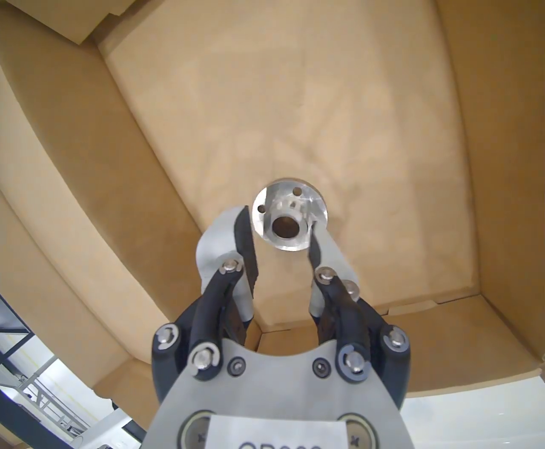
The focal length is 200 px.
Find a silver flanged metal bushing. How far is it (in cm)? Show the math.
Position in the image: (286, 208)
Opposite edges: (266, 241), (311, 185)
Span in the image = √((311 − 266)² + (241 − 185)²) = 72 px
Actual span ≈ 5.2 cm
Depth = focal length × actual span / span in the image = 200 × 5.2 / 72 = 14.4 cm
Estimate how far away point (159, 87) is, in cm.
12.9
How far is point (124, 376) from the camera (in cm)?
24.9
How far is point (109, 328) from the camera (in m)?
0.252
